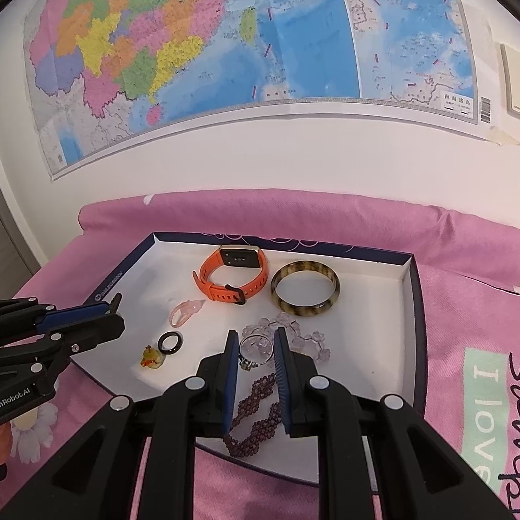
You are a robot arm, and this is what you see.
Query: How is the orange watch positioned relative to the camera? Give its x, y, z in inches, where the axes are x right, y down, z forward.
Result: -1.1, -0.9, 9.8
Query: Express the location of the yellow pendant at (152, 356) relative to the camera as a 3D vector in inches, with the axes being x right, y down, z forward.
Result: -3.3, 2.5, 7.1
